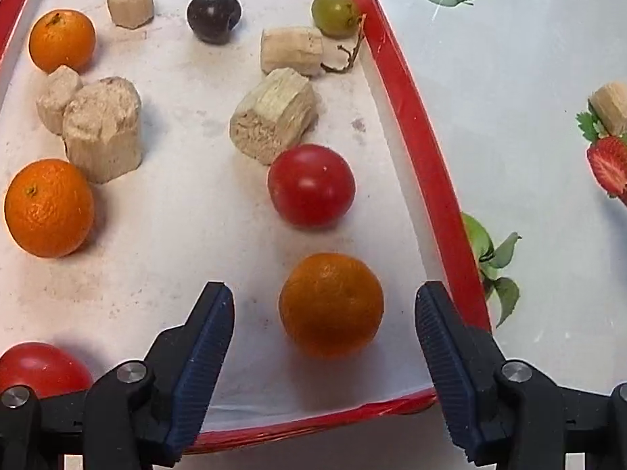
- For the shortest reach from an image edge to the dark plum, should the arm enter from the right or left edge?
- left
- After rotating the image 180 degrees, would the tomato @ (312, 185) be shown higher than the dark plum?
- yes
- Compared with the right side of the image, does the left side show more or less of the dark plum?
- more
